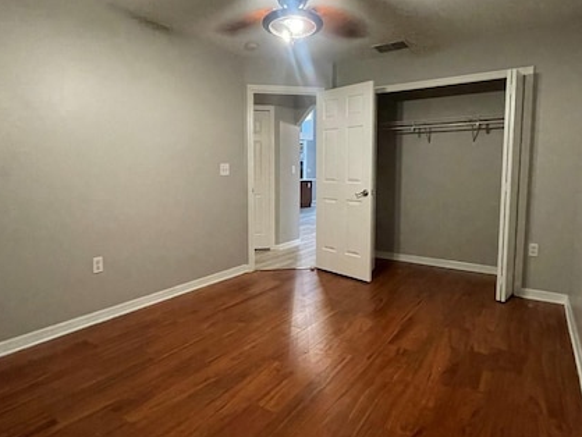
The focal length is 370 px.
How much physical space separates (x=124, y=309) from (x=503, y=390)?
270cm

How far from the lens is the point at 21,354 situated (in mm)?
2446

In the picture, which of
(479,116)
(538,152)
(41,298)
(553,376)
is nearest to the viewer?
(553,376)

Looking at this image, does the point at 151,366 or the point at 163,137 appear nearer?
the point at 151,366

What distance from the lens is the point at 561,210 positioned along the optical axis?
3.19 metres

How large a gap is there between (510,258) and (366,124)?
5.85 feet

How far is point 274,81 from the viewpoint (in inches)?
159

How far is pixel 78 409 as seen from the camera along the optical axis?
191 centimetres

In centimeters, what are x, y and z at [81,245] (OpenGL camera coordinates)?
(-153, -19, -277)

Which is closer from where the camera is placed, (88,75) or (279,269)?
(88,75)

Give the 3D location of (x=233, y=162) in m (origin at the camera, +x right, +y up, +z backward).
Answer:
(-0.61, 0.61, -3.95)

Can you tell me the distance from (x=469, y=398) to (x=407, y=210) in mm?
2906

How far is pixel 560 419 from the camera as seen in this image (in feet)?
5.93

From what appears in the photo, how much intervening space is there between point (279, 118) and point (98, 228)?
3047 mm

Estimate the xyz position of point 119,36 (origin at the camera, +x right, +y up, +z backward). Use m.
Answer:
(-1.32, 1.41, -2.82)

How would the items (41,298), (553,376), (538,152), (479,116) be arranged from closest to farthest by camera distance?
1. (553,376)
2. (41,298)
3. (538,152)
4. (479,116)

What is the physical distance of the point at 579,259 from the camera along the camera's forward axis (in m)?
2.59

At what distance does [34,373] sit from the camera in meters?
2.23

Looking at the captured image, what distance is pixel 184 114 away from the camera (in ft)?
11.2

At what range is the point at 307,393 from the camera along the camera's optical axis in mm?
2010

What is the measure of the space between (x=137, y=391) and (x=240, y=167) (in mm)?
2485

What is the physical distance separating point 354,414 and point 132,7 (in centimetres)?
308
